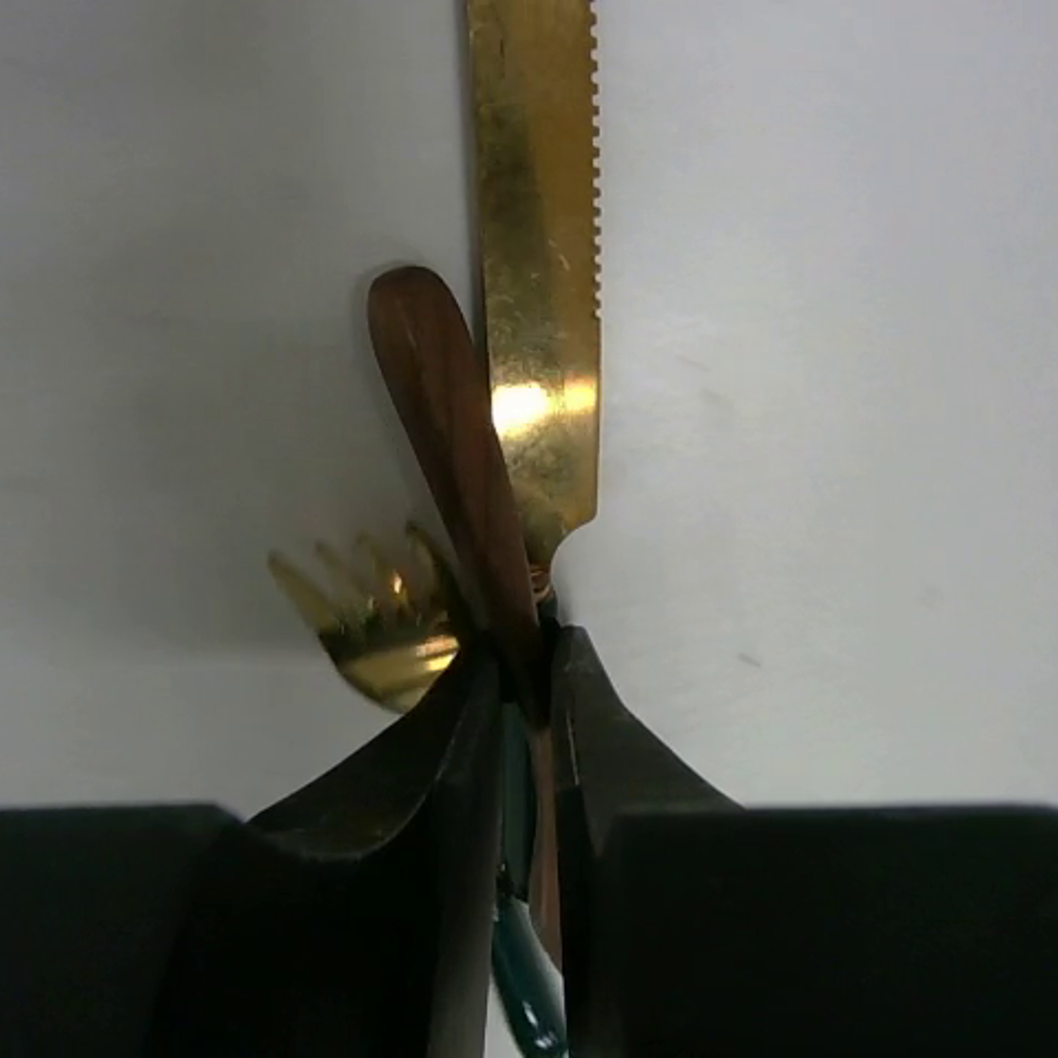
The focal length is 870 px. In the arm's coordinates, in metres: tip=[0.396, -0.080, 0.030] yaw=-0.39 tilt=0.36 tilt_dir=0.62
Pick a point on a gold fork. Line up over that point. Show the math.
Gold fork: pixel (389, 633)
Where the gripper would land: (531, 647)
Error right in the picture ≈ -0.023 m
Error up in the picture ≈ 0.007 m
Picture right, in the arm's axes = (cos(yaw), sin(yaw)) = (cos(-0.39), sin(-0.39)) = (0.925, -0.380)
Picture up, in the arm's axes = (-sin(yaw), cos(yaw)) = (0.380, 0.925)
Move = error right × picture right + error up × picture up = -0.023 × (0.925, -0.380) + 0.007 × (0.380, 0.925) = (-0.019, 0.015) m
Target = tip + move = (0.396, -0.080) + (-0.019, 0.015) = (0.377, -0.065) m
Distance to move = √((-0.019)² + 0.015²) = 0.024 m
Lined up to begin with (within 0.02 m)? 0.024 ≥ 0.02, so no
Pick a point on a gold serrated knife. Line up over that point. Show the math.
Gold serrated knife: pixel (530, 45)
Where the gripper would land: (531, 647)
Error right in the picture ≈ 0.003 m
Error up in the picture ≈ 0.091 m
Picture right, in the arm's axes = (cos(yaw), sin(yaw)) = (cos(-0.39), sin(-0.39)) = (0.925, -0.380)
Picture up, in the arm's axes = (-sin(yaw), cos(yaw)) = (0.380, 0.925)
Move = error right × picture right + error up × picture up = 0.003 × (0.925, -0.380) + 0.091 × (0.380, 0.925) = (0.037, 0.083) m
Target = tip + move = (0.396, -0.080) + (0.037, 0.083) = (0.433, 0.003) m
Distance to move = √(0.037² + 0.083²) = 0.091 m
Lined up to begin with (within 0.02 m)? 0.091 ≥ 0.02, so no
